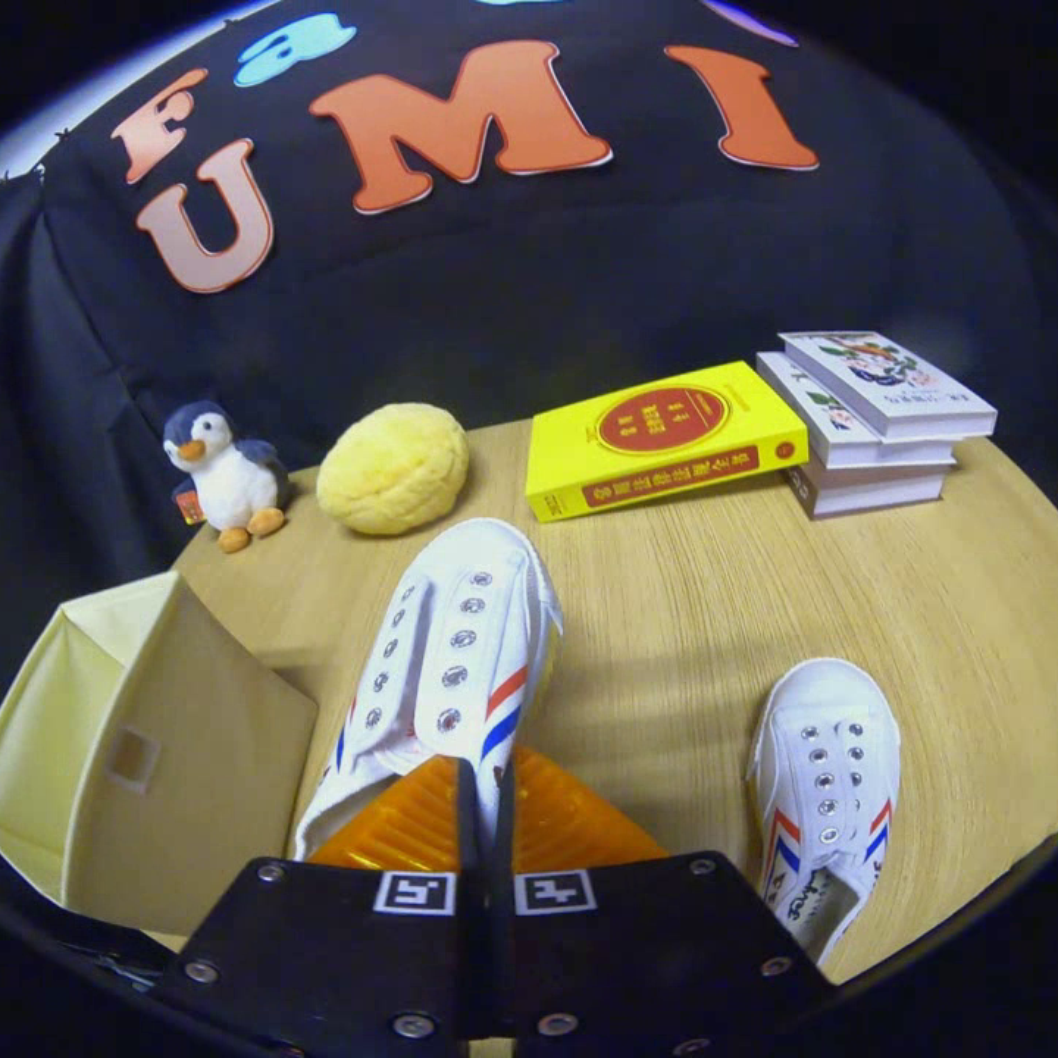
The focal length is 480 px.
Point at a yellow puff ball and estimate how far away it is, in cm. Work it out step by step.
Position in the image: (393, 468)
Opposite edges: (319, 469), (469, 469)
Apparent size = 469 - 319 = 150 px
Physical size ~ 15.4 cm
Distance from the camera = focal length * physical size / apparent size = 480 * 15.4 / 150 = 49.3 cm
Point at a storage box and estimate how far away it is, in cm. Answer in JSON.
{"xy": [146, 750], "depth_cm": 18.3}
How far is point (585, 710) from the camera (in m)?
0.295
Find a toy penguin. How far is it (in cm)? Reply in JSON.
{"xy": [227, 473], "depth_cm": 56.3}
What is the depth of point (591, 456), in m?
0.441
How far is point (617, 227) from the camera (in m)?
0.470
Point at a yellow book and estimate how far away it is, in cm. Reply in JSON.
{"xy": [660, 438], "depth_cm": 41.5}
